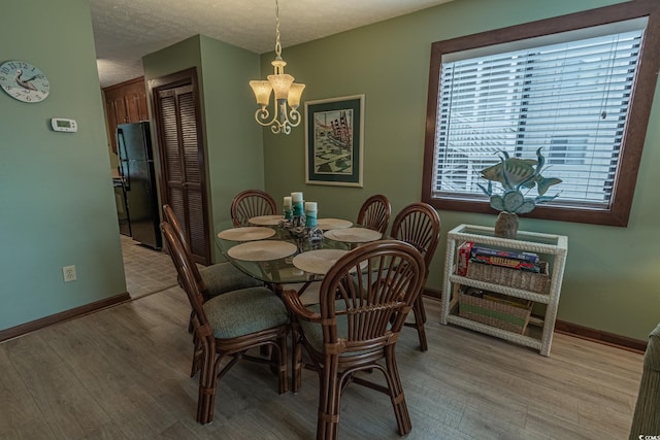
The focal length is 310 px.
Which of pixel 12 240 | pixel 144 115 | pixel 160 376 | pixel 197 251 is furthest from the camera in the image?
pixel 144 115

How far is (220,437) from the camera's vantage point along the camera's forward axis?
1390mm

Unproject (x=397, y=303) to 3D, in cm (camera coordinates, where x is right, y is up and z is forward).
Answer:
(27, -34, 125)

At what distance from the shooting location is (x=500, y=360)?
1.92 meters

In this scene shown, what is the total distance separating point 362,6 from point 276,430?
2847 mm

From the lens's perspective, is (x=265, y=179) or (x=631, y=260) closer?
(x=631, y=260)

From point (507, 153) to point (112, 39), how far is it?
3.73 meters

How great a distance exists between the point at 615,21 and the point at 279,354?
2.72 metres

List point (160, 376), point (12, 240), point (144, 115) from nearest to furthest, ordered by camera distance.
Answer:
point (160, 376) → point (12, 240) → point (144, 115)

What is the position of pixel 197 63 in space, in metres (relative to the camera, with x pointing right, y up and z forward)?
(-1.30, 1.53, 3.01)

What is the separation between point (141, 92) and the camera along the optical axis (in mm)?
4363

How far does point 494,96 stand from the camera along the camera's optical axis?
7.63 feet

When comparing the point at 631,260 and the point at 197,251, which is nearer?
the point at 631,260

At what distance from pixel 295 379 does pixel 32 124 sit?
2.41 metres

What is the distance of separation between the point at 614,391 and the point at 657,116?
1570 mm

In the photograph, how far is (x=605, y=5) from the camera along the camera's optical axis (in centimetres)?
183

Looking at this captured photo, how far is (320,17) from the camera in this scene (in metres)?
2.56

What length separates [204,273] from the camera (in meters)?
2.00

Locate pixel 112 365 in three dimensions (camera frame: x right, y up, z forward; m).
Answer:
(-1.31, -0.88, 1.86)

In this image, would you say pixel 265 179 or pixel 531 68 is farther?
pixel 265 179

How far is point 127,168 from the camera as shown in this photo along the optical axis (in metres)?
4.18

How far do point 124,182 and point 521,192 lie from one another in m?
4.71

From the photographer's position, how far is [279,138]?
11.5 ft
